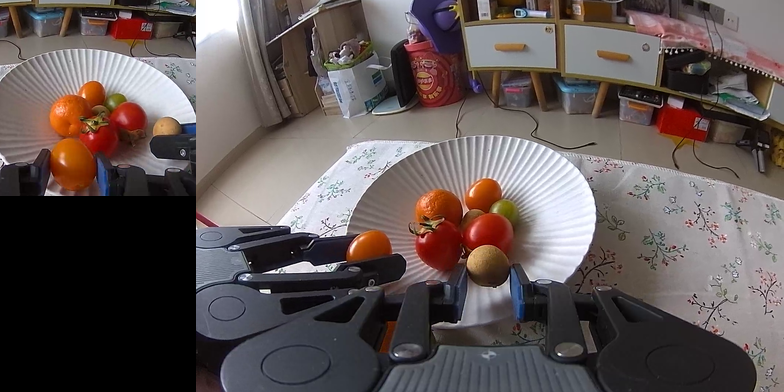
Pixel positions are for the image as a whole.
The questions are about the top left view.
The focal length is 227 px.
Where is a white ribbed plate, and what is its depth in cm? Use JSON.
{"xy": [30, 108], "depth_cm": 23.2}
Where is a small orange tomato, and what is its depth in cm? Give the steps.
Location: (92, 93)
Opposite edges: (84, 84), (103, 102)
Size in the image = √((103 − 84)² + (102 − 84)²) = 26 px
Physical size ≈ 3.0 cm
Distance from the camera = focal length × physical size ÷ size in the image = 227 × 3.0 ÷ 26 = 26.2 cm
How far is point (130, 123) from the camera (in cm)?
19.9
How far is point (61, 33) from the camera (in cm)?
113.9
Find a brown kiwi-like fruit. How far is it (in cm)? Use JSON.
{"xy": [166, 126], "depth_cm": 16.3}
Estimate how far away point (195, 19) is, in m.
1.16
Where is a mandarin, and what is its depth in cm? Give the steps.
Location: (68, 116)
Opposite edges: (57, 133), (81, 96)
Size in the image = √((81 − 57)² + (133 − 96)²) = 44 px
Physical size ≈ 4.1 cm
Distance from the camera = focal length × physical size ÷ size in the image = 227 × 4.1 ÷ 44 = 21.2 cm
